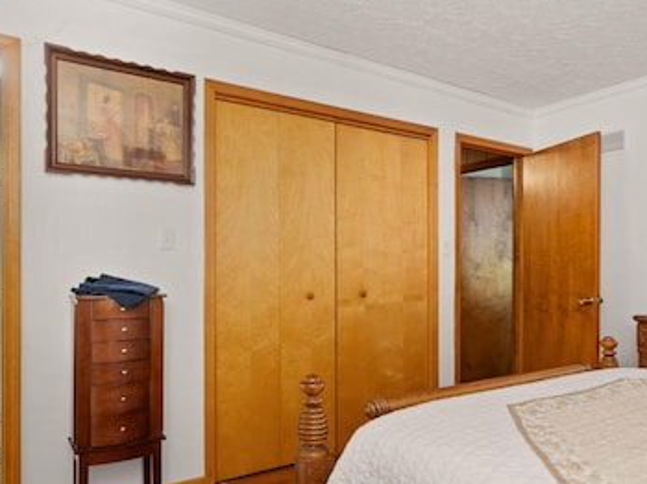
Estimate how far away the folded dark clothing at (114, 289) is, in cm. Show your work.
Edge pixels: (70, 290), (159, 289)
Actual span ~ 37.2 cm
Span in pixels = sqrt((159 - 70)**2 + (290 - 289)**2) = 89 px
Focal length ~ 540 px
Depth = focal length * actual span / span in pixels = 540 * 37.2 / 89 = 225.7 cm
